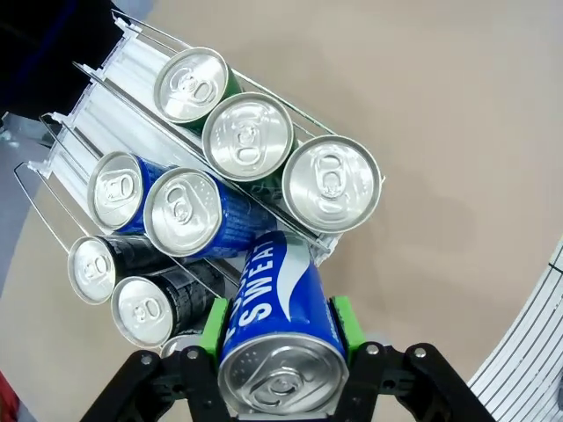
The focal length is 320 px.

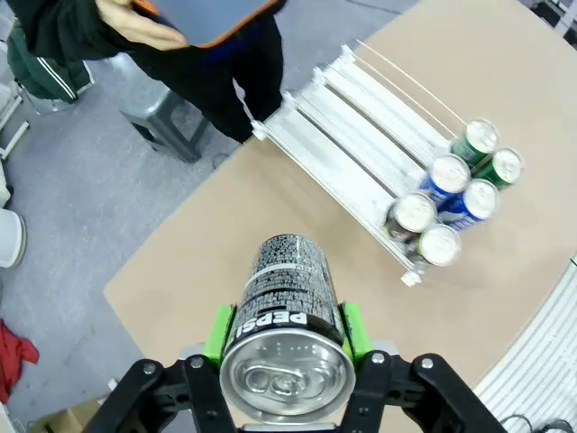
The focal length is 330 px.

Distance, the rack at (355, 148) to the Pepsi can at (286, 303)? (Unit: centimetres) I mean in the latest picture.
46.0 cm
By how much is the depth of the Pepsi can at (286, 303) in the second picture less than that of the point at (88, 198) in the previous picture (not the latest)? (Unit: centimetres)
6.6 cm
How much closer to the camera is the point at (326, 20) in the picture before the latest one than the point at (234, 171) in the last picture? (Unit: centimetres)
25.8 cm
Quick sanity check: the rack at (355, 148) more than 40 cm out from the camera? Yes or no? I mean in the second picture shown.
yes
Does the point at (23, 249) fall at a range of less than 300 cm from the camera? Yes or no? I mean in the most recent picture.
yes
